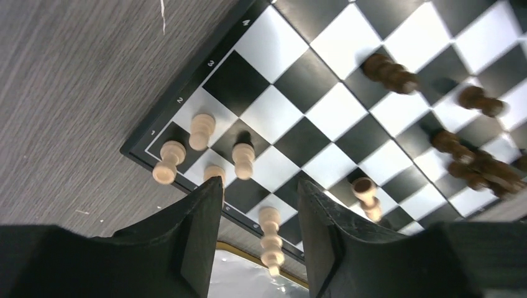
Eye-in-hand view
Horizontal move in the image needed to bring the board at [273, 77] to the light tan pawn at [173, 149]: left.
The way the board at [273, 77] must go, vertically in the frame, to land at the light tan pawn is down.
